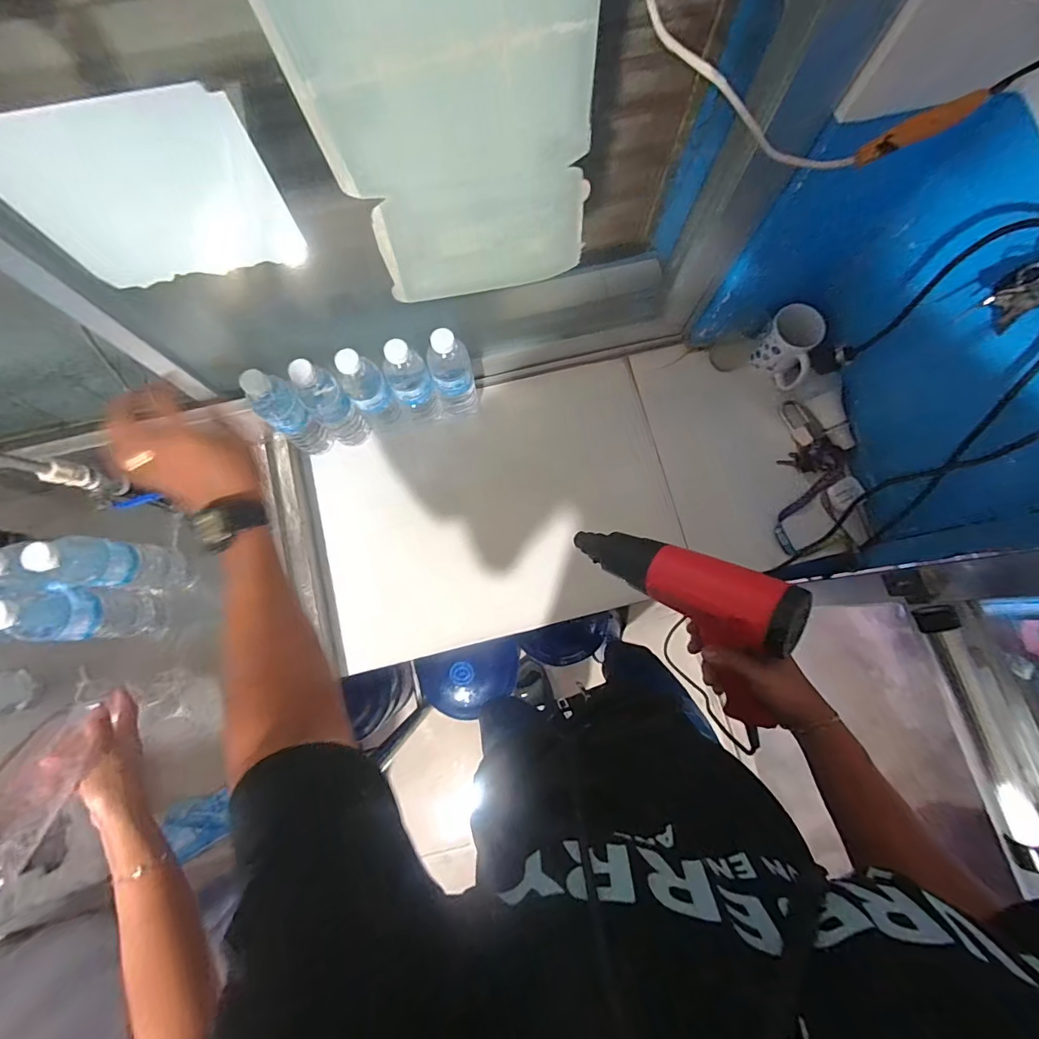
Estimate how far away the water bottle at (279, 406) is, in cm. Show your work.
Endpoints: (248, 369), (318, 453)
True size ~ 16.6 cm
Size in the image = sqrt((318 - 248)**2 + (453 - 369)**2) = 109 px
Focal length ~ 470 px
Distance from the camera = focal length * true size / size in the image = 470 * 16.6 / 109 = 71.6 cm
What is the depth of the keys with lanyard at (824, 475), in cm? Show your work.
Endpoints: (799, 402), (792, 558)
True size ~ 27.0 cm
Size in the image = sqrt((799 - 792)**2 + (558 - 402)**2) = 156 px
Distance from the camera = focal length * true size / size in the image = 470 * 27.0 / 156 = 81.3 cm
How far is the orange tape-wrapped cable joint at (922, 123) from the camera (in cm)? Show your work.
Endpoints: (853, 157), (992, 95)
True size ~ 13.2 cm
Size in the image = sqrt((992 - 853)**2 + (157 - 95)**2) = 152 px
Distance from the camera = focal length * true size / size in the image = 470 * 13.2 / 152 = 40.8 cm
